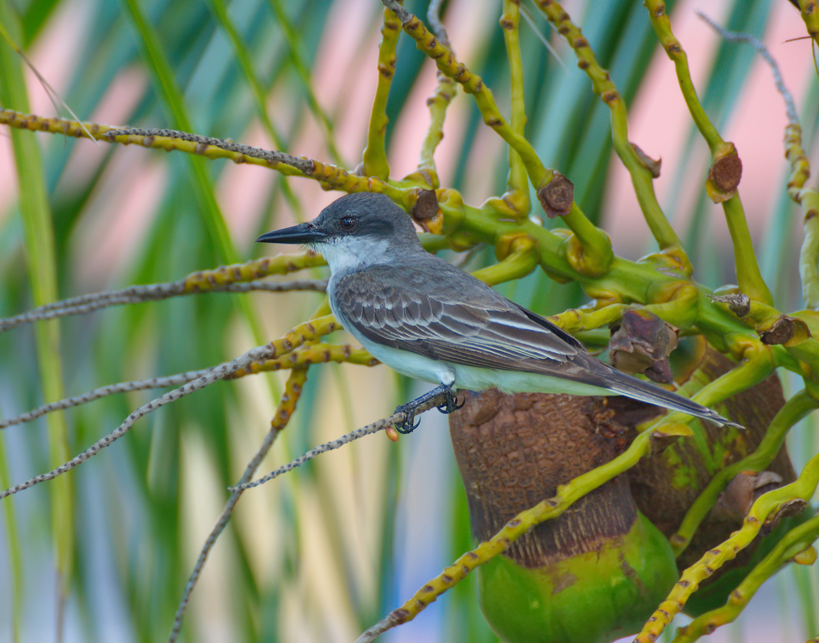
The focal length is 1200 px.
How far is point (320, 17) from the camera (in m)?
0.584
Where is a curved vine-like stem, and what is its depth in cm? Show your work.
Location: (338, 444)
Edge pixels: (231, 492), (444, 396)
Size in the image = √((444 - 231)² + (492 - 396)²) = 234 px
Actual size ≈ 8.4 cm
Depth = focal length · actual size / size in the image = 1200 · 8.4 / 234 = 43.1 cm
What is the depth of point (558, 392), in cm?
53.4
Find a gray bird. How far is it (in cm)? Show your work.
Location: (447, 317)
Edge pixels: (270, 232), (738, 425)
Size in the image = √((738 - 270)² + (425 - 232)²) = 506 px
Actual size ≈ 26.1 cm
Depth = focal length · actual size / size in the image = 1200 · 26.1 / 506 = 61.9 cm
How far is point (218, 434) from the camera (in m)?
0.542
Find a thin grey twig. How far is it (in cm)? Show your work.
Location: (229, 508)
Edge pixels: (168, 640), (305, 372)
Size in the image = √((305 - 168)² + (640 - 372)²) = 301 px
Actual size ≈ 11.6 cm
Depth = focal length · actual size / size in the image = 1200 · 11.6 / 301 = 46.2 cm
